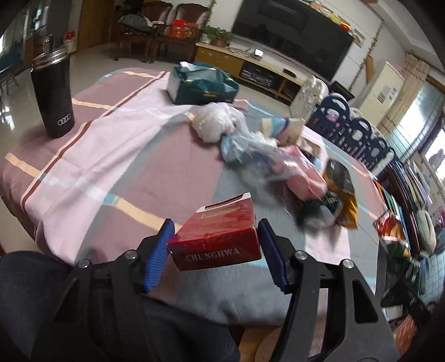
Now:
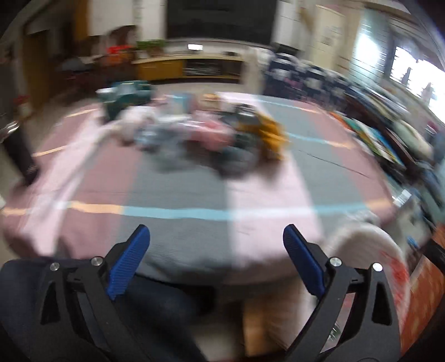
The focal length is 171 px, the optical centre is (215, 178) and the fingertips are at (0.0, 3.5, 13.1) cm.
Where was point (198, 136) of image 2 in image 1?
[294, 179]
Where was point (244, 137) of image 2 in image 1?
[337, 202]
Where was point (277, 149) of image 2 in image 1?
[352, 220]
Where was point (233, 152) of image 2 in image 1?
[324, 212]
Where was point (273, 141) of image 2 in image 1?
[352, 212]
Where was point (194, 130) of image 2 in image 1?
[296, 173]
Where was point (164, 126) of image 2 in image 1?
[258, 146]
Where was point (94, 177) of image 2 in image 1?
[156, 174]
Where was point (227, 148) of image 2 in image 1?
[322, 208]
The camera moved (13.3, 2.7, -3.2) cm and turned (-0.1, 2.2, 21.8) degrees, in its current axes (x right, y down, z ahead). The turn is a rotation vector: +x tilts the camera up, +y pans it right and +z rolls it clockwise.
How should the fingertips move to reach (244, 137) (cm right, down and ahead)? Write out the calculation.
In image 1: (337, 202)
Lens distortion: too large to triangulate
Depth ≈ 25.4 cm
Right of the camera ≈ 4.4 cm
Down from the camera ≈ -6.3 cm
From the fingertips = (right, down, depth) − fingertips = (4.4, -6.3, 25.4) − (0.0, 3.5, 13.1) = (4.4, -9.8, 12.3) cm
Between the fingers? no
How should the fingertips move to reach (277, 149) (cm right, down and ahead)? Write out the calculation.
In image 1: (352, 220)
Lens distortion: too large to triangulate
Depth ≈ 24.1 cm
Right of the camera ≈ 9.3 cm
Down from the camera ≈ -4.4 cm
From the fingertips = (right, down, depth) − fingertips = (9.3, -4.4, 24.1) − (0.0, 3.5, 13.1) = (9.3, -7.9, 11.0) cm
Between the fingers? no
